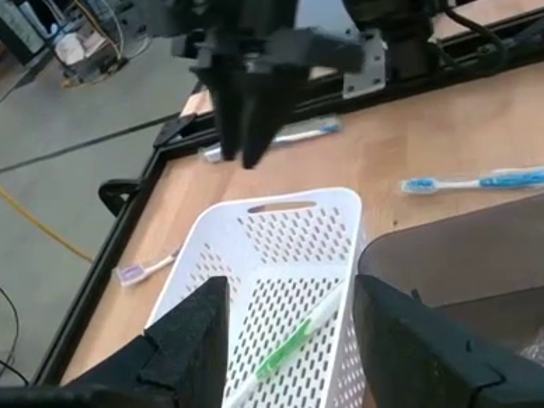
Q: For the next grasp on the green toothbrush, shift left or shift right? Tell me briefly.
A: Should be right.
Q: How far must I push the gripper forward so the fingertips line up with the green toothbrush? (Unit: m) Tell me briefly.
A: Estimated 0.204 metres.
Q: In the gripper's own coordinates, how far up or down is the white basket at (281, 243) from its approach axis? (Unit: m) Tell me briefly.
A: Shift 0.105 metres down.
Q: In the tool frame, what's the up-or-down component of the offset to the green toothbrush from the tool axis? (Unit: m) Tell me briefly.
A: Estimate: 0.136 metres down.
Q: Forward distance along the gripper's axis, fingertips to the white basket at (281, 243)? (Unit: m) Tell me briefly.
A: 0.267 metres forward.
